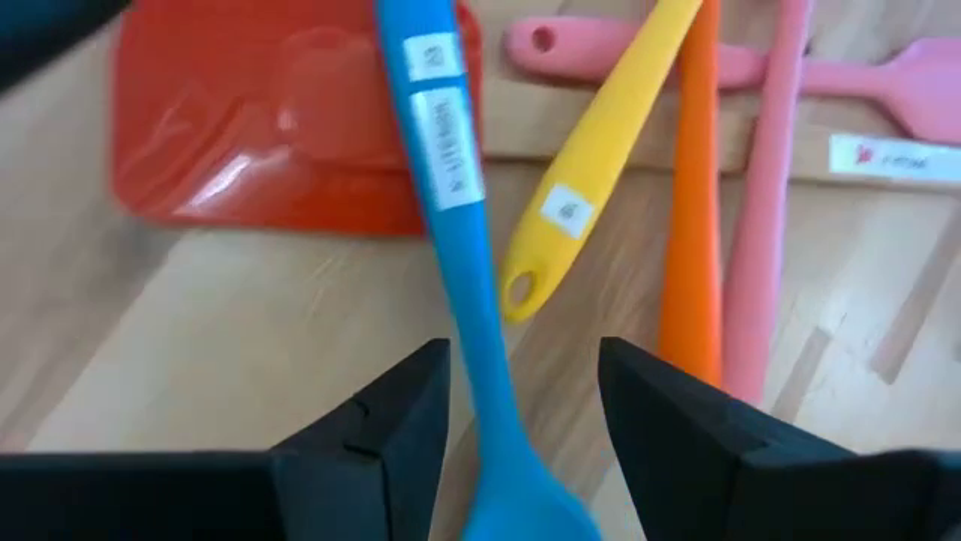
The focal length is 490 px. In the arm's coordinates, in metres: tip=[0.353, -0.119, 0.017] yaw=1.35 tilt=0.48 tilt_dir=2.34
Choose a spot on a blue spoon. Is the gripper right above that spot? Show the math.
Blue spoon: at (449, 196)
Where the gripper would land: (513, 355)
Error right in the image ≈ -0.018 m
Error up in the image ≈ 0.037 m
Image right, in the arm's axes = (cos(yaw), sin(yaw)) = (cos(1.35), sin(1.35)) = (0.219, 0.976)
Image up, in the arm's axes = (-sin(yaw), cos(yaw)) = (-0.976, 0.219)
Move = error right · image right + error up · image up = -0.018 · (0.219, 0.976) + 0.037 · (-0.976, 0.219) = (-0.040, -0.009) m
Target = tip + move = (0.353, -0.119) + (-0.040, -0.009) = (0.313, -0.128) m
Length of the move = √((-0.040)² + (-0.009)²) = 0.041 m
Lined up (within 0.02 m)? 0.041 ≥ 0.02, so no
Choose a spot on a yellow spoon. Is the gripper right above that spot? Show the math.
Yellow spoon: at (602, 136)
Where the gripper would land: (513, 355)
Error right in the image ≈ 0.021 m
Error up in the image ≈ 0.055 m
Image right, in the arm's axes = (cos(yaw), sin(yaw)) = (cos(1.35), sin(1.35)) = (0.219, 0.976)
Image up, in the arm's axes = (-sin(yaw), cos(yaw)) = (-0.976, 0.219)
Move = error right · image right + error up · image up = 0.021 · (0.219, 0.976) + 0.055 · (-0.976, 0.219) = (-0.049, 0.033) m
Target = tip + move = (0.353, -0.119) + (-0.049, 0.033) = (0.304, -0.086) m
Length of the move = √((-0.049)² + 0.033²) = 0.059 m
Lined up (within 0.02 m)? 0.059 ≥ 0.02, so no
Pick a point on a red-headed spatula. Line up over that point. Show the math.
Red-headed spatula: at (286, 136)
Where the gripper would land: (513, 355)
Error right in the image ≈ -0.054 m
Error up in the image ≈ 0.052 m
Image right, in the arm's axes = (cos(yaw), sin(yaw)) = (cos(1.35), sin(1.35)) = (0.219, 0.976)
Image up, in the arm's axes = (-sin(yaw), cos(yaw)) = (-0.976, 0.219)
Move = error right · image right + error up · image up = -0.054 · (0.219, 0.976) + 0.052 · (-0.976, 0.219) = (-0.063, -0.041) m
Target = tip + move = (0.353, -0.119) + (-0.063, -0.041) = (0.290, -0.160) m
Length of the move = √((-0.063)² + (-0.041)²) = 0.075 m
Lined up to begin with (within 0.02 m)? 0.075 ≥ 0.02, so no
